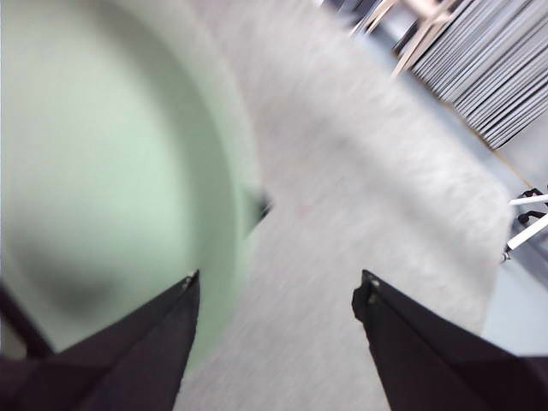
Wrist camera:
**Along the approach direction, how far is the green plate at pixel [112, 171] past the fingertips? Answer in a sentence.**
To be level with the green plate at pixel [112, 171], the gripper must still advance 3.9 inches.

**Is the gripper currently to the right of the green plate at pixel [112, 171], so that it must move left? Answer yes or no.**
yes

